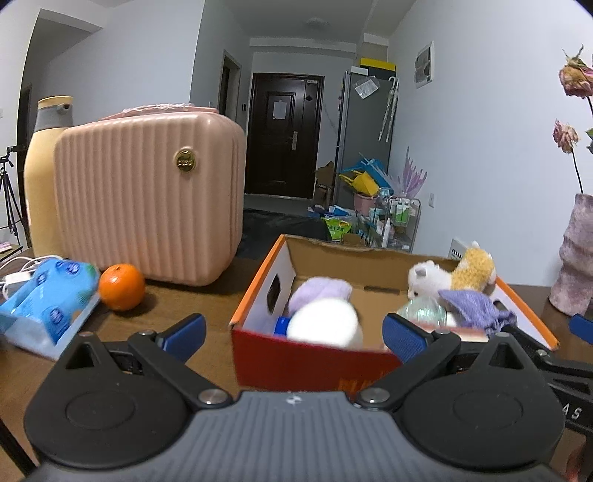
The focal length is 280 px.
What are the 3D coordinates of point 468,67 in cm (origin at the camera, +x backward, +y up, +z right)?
(-104.2, 97.5, 93.8)

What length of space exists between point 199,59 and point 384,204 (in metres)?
2.183

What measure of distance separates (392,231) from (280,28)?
339.5 centimetres

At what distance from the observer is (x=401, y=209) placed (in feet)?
5.605

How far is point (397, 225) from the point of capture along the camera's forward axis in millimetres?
1780

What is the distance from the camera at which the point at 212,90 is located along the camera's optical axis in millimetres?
2616

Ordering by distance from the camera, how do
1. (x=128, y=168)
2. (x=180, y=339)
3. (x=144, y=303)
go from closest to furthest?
(x=180, y=339), (x=128, y=168), (x=144, y=303)

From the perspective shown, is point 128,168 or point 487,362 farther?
point 128,168

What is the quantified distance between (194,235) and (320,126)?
14.316 ft

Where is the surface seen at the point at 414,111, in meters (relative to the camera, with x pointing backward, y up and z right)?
(-1.939, 1.120, 0.985)

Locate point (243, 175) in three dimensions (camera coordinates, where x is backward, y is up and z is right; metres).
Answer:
(-0.405, 0.109, -0.078)

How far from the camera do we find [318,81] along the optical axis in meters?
3.917

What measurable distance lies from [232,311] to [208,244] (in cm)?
8.8

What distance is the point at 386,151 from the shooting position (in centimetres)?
267.0

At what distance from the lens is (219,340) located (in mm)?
281

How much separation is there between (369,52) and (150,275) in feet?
12.090

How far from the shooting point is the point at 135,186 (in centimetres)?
30.3

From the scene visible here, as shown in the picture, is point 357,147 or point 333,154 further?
point 333,154

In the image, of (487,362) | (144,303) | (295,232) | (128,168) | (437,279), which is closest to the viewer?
(487,362)

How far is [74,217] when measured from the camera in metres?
0.319

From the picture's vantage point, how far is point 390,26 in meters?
2.286

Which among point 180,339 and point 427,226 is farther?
point 427,226

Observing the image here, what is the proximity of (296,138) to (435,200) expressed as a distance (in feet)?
10.552
